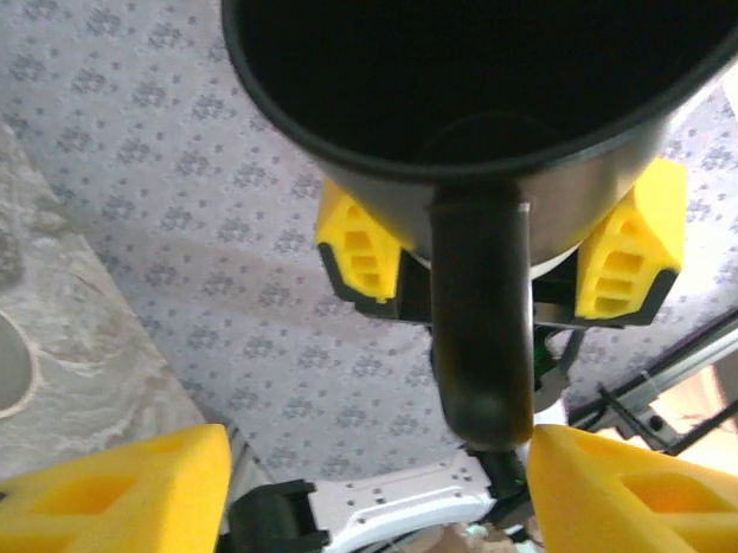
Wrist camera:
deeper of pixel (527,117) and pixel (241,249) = pixel (241,249)
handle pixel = (483,312)
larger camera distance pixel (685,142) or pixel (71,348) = pixel (685,142)
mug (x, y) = (485,97)
